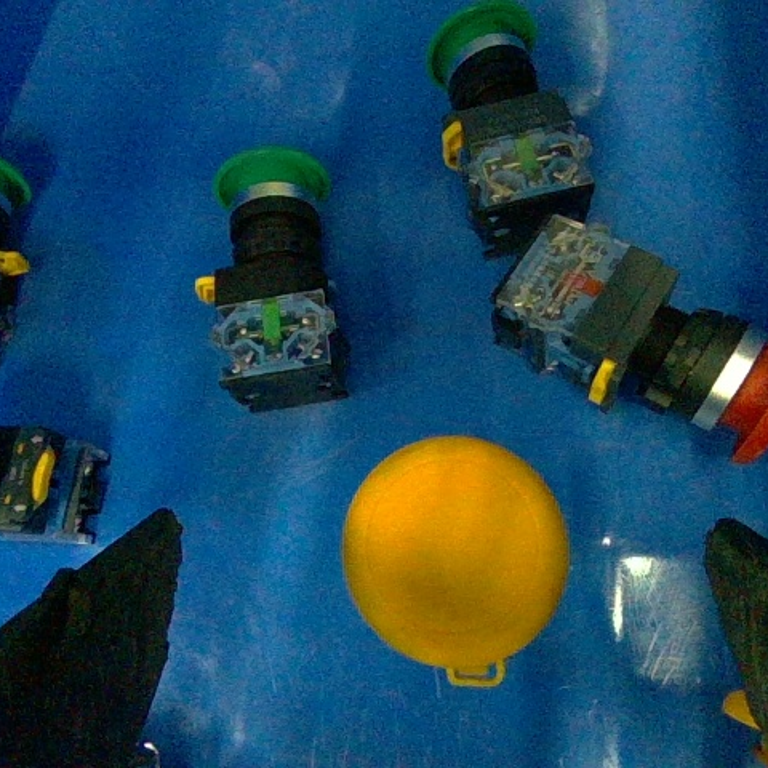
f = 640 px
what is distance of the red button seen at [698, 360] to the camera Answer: 6.0 inches
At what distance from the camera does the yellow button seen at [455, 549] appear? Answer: 4.0 inches
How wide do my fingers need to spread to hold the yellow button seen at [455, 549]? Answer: 1.4 inches
